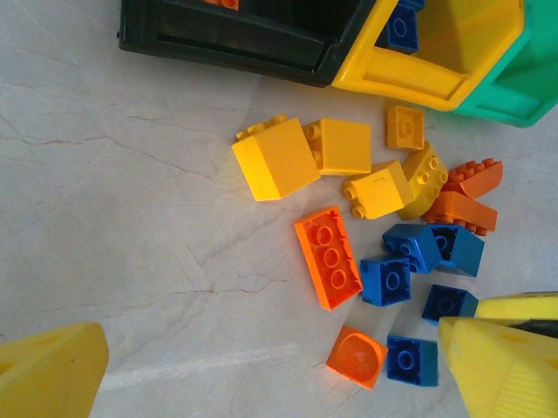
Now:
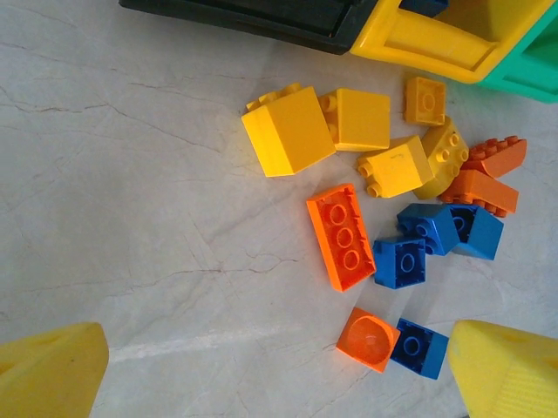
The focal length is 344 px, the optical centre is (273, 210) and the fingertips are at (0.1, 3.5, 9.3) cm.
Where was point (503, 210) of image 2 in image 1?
[483, 229]
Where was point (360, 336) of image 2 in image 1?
[349, 354]
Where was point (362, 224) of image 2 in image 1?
[348, 244]
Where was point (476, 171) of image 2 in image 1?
[455, 193]
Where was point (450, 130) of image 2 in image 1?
[429, 154]
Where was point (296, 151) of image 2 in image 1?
[282, 176]
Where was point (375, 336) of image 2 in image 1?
[364, 353]
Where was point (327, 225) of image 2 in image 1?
[314, 246]
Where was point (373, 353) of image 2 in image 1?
[363, 370]
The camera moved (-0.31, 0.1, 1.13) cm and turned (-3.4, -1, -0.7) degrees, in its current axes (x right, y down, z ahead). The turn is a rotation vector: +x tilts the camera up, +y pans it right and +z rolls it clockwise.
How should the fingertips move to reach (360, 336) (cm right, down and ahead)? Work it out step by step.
Same point in image 1: (349, 354)
Lens distortion: small
Corrected for the turn = (349, 354) rotated by (3.4, 1, 0.7) degrees = (352, 332)
Parallax in x = 352 - 360 = -8 px, too small to triangulate
Depth by eye ≈ 23.4 cm
Right of the camera = (x - centre x) * depth / focal length = (360 - 273) * 23.4 / 344 = 5.9 cm
Down from the camera = (y - centre y) * depth / focal length = (336 - 210) * 23.4 / 344 = 8.6 cm
Offset = (right, down, depth) - fingertips = (5.9, 8.6, 23.4) - (0.1, 3.5, 9.3) = (5.8, 5.1, 14.1) cm
Would the fingertips close on that exact spot? no
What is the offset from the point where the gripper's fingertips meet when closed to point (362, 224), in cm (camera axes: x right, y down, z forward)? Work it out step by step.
Same point in image 1: (348, 244)
Lens distortion: small
Corrected for the turn = (348, 244) rotated by (3.4, 1, 0.7) degrees = (354, 225)
Parallax in x = 354 - 362 = -8 px, too small to triangulate
Depth by eye ≈ 22.4 cm
Right of the camera = (x - centre x) * depth / focal length = (362 - 273) * 22.4 / 344 = 5.8 cm
Down from the camera = (y - centre y) * depth / focal length = (224 - 210) * 22.4 / 344 = 0.9 cm
Offset = (right, down, depth) - fingertips = (5.8, 0.9, 22.4) - (0.1, 3.5, 9.3) = (5.7, -2.6, 13.1) cm
Would the fingertips close on that exact spot? no
